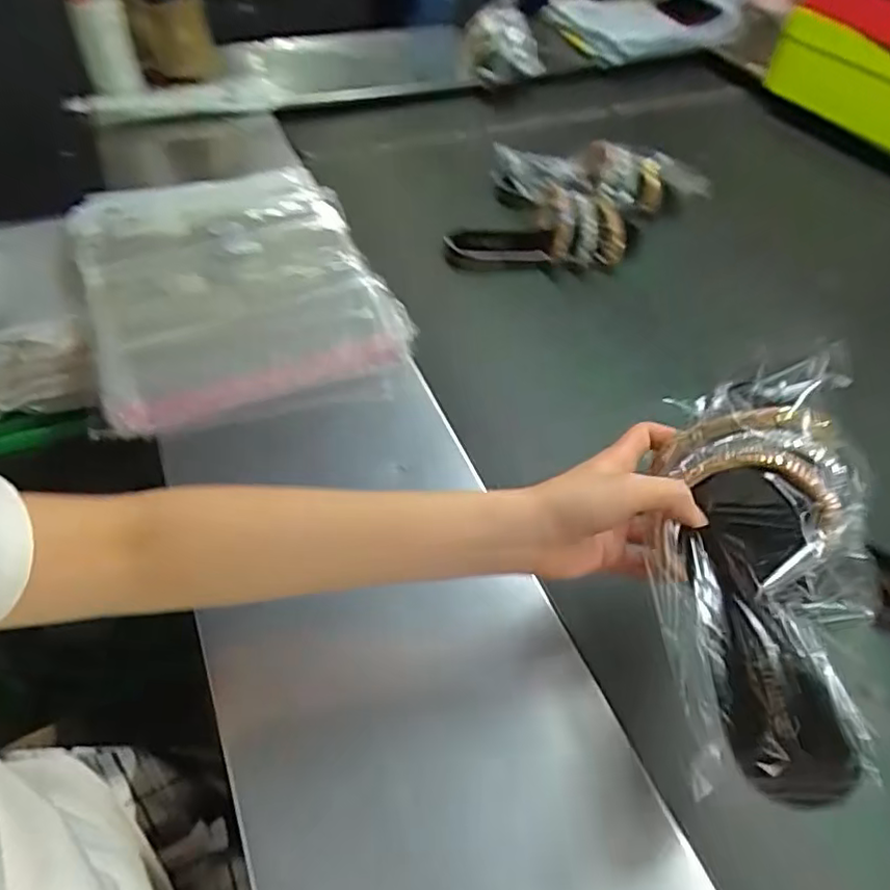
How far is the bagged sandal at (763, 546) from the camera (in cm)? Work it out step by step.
Endpoints: (760, 370), (808, 807)
Actual span ≈ 23.1 cm
Span in pixels = √((808 − 760)² + (807 − 370)²) = 440 px
Focal length ≈ 640 px
Distance = focal length × actual span / span in pixels = 640 × 23.1 / 440 = 33.6 cm
